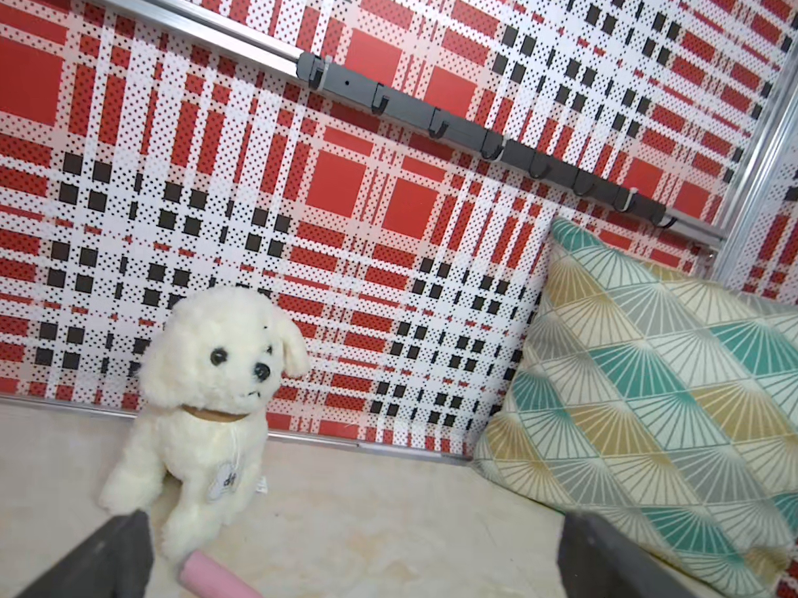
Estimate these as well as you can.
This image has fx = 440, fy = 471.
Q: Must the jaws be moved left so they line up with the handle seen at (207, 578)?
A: yes
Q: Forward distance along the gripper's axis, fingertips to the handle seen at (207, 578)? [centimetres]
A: approximately 16.1 cm
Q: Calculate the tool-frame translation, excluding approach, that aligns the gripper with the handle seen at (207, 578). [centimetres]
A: 11.9 cm left, then 27.9 cm down
